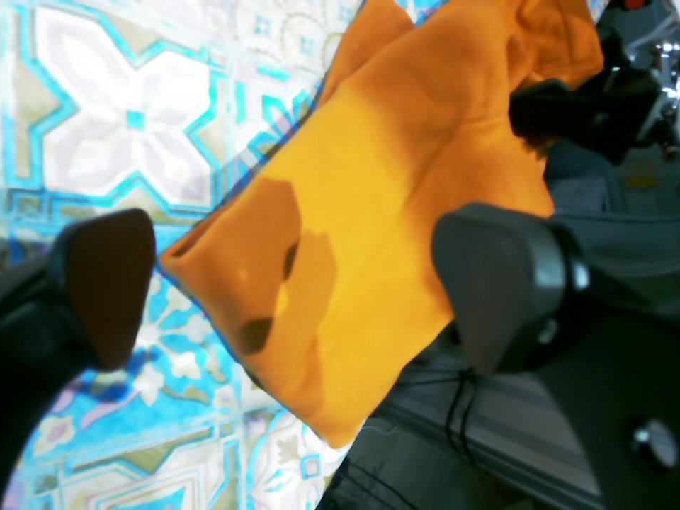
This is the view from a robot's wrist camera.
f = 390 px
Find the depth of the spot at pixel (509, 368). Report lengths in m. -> 0.075
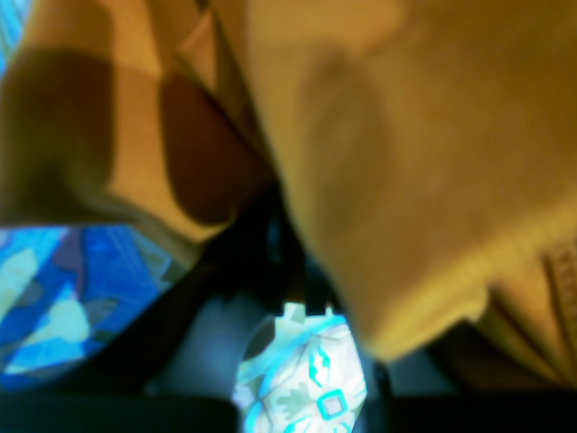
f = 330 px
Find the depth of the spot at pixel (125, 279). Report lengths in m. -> 0.086
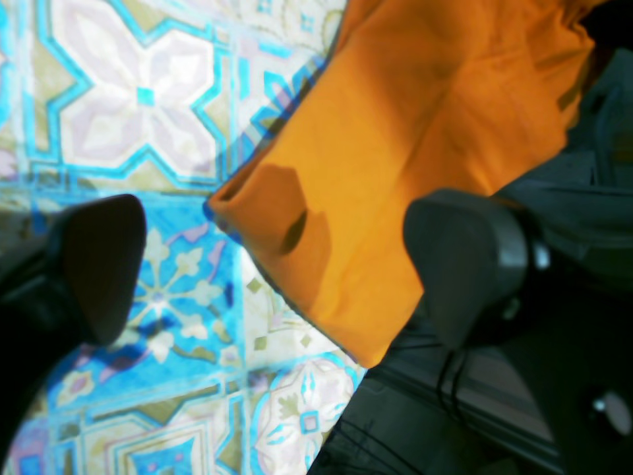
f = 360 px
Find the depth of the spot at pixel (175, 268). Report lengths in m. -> 0.160
